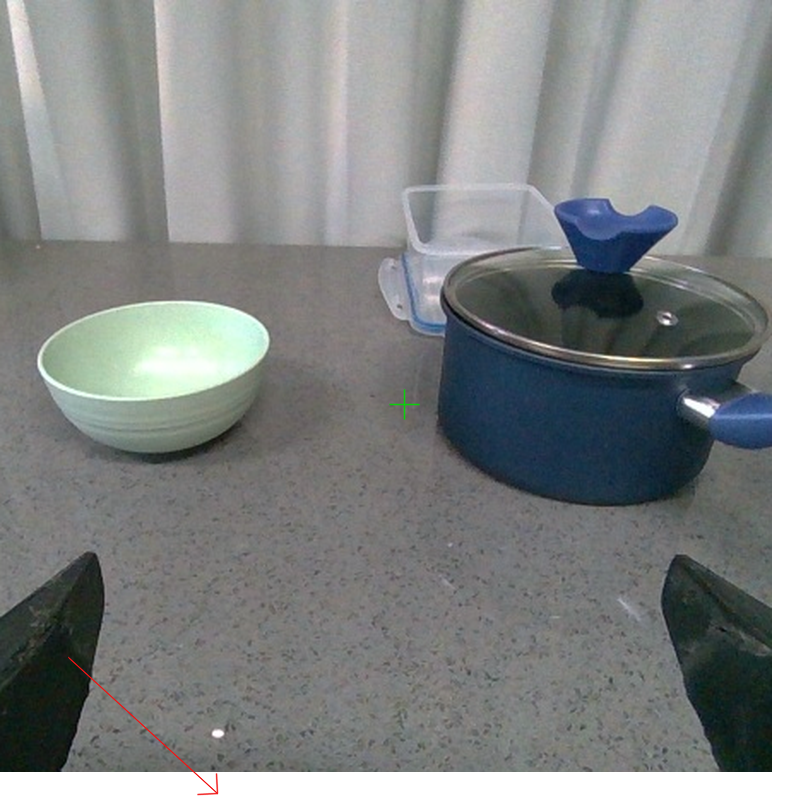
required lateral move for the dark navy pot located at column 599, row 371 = right
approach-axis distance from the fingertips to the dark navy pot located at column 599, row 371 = 202 mm
